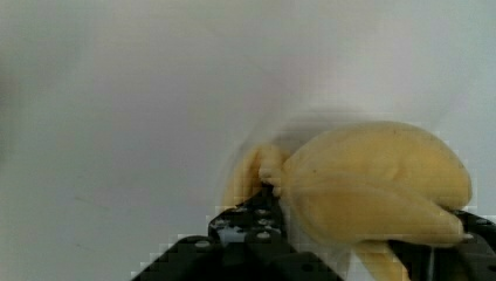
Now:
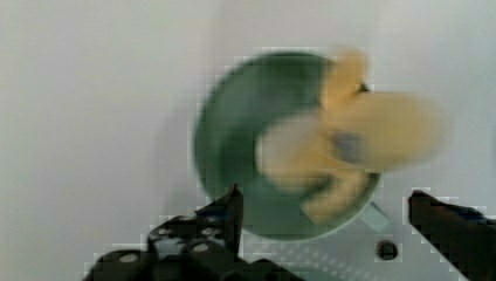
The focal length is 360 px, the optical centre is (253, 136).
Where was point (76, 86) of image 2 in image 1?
out of view
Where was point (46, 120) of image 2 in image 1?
out of view
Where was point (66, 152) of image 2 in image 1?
out of view
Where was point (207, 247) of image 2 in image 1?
on the gripper
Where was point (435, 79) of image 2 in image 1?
out of view
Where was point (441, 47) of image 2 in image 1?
out of view
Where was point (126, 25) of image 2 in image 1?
out of view
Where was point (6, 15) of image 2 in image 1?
out of view
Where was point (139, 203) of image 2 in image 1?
out of view
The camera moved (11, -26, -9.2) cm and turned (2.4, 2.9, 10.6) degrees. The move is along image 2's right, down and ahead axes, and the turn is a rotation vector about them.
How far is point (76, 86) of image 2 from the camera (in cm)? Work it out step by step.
Match in image 1: out of view, so can't triangulate
Depth by eye ≈ 30.5 cm
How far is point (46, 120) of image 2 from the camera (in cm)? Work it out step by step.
Match in image 1: out of view, so can't triangulate
Depth by eye ≈ 30.3 cm
